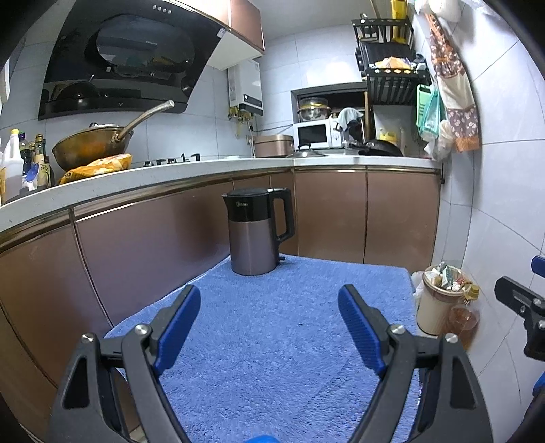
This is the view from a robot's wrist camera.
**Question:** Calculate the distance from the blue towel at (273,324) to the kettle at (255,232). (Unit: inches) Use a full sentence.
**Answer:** A string stretched from the blue towel at (273,324) to the kettle at (255,232) would measure 10.5 inches.

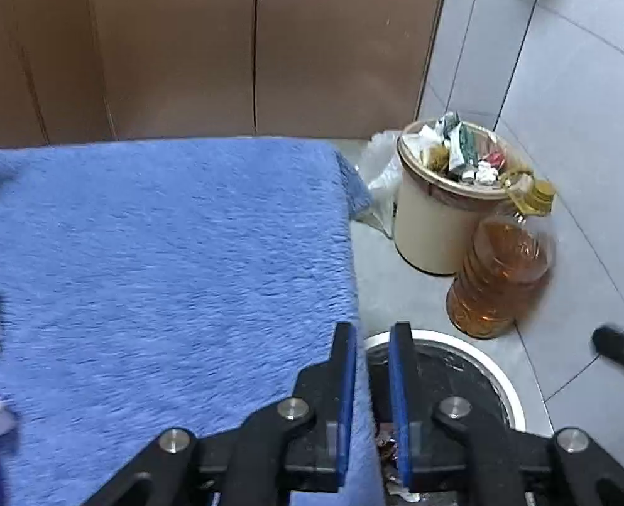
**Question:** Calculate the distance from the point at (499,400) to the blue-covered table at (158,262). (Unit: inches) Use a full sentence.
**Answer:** A string stretched from the point at (499,400) to the blue-covered table at (158,262) would measure 15.8 inches.

